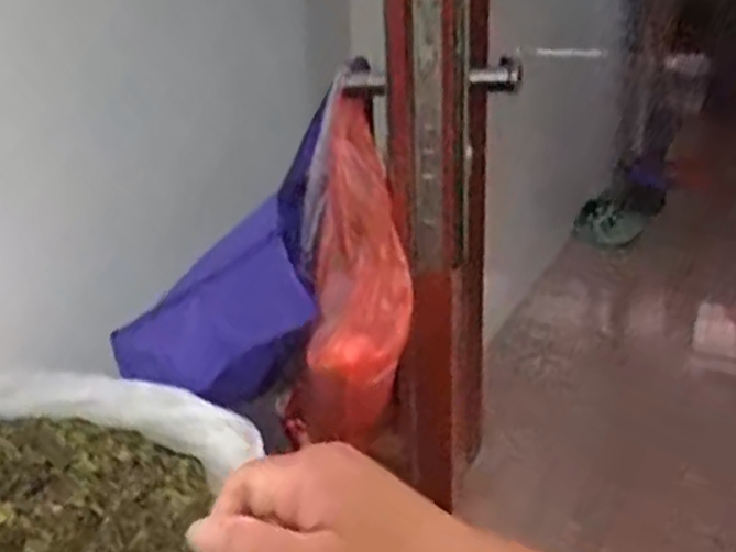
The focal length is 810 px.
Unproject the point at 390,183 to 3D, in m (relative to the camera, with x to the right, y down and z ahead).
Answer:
(0.019, -0.081, 0.714)

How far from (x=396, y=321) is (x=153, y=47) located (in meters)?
0.733

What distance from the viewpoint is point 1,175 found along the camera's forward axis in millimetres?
1318

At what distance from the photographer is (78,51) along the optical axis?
126.0 centimetres

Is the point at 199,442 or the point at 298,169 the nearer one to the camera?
the point at 199,442

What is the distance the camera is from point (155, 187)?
4.375ft

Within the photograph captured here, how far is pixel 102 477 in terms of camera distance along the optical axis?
0.449 meters

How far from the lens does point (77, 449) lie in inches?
18.30

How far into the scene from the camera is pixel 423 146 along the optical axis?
2.266ft

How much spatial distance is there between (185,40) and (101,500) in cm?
91.6

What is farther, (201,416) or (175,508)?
(201,416)

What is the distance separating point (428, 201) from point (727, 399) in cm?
109.7

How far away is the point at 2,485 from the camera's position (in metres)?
0.432

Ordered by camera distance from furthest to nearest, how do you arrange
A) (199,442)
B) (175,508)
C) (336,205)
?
1. (336,205)
2. (199,442)
3. (175,508)

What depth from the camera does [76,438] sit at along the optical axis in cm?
47.3

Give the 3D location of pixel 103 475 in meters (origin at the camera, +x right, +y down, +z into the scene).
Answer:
(-0.147, 0.111, 0.451)

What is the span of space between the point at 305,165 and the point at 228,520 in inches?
18.94

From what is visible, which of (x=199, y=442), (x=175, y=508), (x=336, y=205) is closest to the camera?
(x=175, y=508)

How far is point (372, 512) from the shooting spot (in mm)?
328

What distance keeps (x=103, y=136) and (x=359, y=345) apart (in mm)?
786

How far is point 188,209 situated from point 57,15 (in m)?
0.358

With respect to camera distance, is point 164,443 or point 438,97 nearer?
point 164,443

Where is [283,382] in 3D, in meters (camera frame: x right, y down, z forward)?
(-0.090, 0.113, 0.866)
